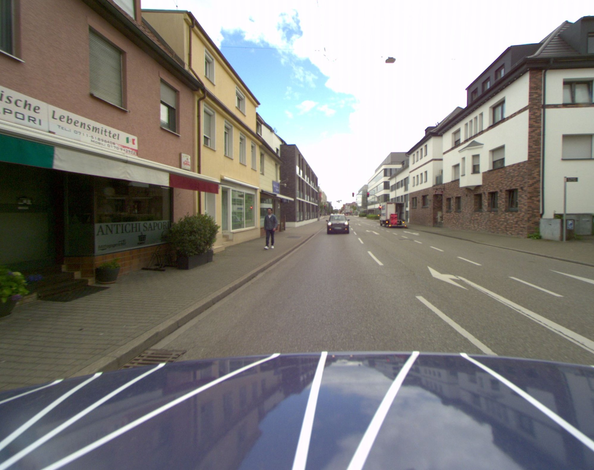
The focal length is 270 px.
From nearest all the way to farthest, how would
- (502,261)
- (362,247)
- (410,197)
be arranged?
(502,261) < (362,247) < (410,197)

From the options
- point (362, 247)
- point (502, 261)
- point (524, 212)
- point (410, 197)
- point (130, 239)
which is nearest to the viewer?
point (130, 239)

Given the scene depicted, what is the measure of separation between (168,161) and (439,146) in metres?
27.3

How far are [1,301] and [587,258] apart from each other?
14283 mm

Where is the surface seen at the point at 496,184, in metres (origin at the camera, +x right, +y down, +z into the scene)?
(12.85, -3.19, 15.85)

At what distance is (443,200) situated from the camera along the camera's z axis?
27.0 meters

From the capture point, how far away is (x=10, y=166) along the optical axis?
3367mm

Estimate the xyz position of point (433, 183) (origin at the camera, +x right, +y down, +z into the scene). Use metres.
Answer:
(14.58, -5.53, 27.06)

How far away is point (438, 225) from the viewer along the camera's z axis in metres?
26.3

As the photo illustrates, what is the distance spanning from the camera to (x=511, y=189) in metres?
14.7

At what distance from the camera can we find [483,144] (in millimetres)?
17091

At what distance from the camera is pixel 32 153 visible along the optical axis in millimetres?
3538

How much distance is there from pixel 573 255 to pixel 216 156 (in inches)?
540

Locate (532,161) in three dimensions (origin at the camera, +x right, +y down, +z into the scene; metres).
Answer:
(12.50, -3.88, 12.84)

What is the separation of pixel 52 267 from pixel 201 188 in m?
3.29

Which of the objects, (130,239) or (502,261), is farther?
(502,261)

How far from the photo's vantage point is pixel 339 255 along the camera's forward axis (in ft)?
34.4

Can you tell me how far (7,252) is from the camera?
5313 millimetres

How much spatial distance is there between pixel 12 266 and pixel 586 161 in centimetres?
2179

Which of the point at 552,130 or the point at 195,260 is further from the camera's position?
the point at 552,130

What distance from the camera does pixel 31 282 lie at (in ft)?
18.0

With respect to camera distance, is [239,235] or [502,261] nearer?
[502,261]

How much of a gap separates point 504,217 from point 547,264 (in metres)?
8.98
